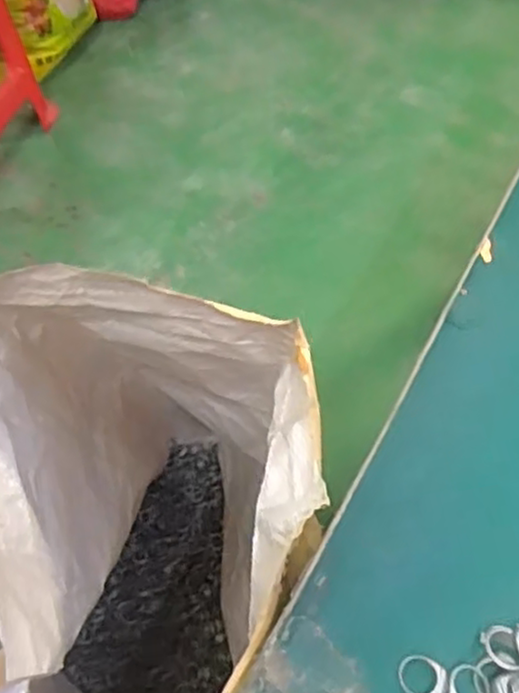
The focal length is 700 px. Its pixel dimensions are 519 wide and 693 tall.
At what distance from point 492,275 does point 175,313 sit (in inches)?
9.03

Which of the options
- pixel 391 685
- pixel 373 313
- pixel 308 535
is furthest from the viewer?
pixel 373 313

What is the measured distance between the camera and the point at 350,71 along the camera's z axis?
5.518 feet

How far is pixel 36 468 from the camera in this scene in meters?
0.517

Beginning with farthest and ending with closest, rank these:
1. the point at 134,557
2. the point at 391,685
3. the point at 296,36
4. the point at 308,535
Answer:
1. the point at 296,36
2. the point at 134,557
3. the point at 308,535
4. the point at 391,685

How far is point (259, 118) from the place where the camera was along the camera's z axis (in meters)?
1.523

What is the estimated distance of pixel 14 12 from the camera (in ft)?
4.797

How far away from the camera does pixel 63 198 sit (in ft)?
4.734

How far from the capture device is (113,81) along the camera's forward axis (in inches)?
64.60

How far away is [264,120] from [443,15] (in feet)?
2.011

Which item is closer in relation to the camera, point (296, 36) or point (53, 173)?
point (53, 173)

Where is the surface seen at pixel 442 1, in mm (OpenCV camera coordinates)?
(460, -882, 1804)

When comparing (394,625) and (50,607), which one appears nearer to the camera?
(394,625)

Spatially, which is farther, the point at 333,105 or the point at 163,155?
the point at 333,105

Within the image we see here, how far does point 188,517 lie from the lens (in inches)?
40.57

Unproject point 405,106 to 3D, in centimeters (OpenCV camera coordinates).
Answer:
(34.1, -56.8, 167.5)

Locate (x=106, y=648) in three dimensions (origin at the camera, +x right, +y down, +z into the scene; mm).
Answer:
(-191, 372, 868)

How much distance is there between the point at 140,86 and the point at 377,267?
0.717 meters

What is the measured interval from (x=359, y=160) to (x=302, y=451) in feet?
4.010

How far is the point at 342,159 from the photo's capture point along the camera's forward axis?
156.8cm

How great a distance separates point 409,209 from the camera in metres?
1.534

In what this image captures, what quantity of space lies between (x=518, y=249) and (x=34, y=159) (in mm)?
1198

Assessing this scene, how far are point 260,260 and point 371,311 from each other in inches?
9.59
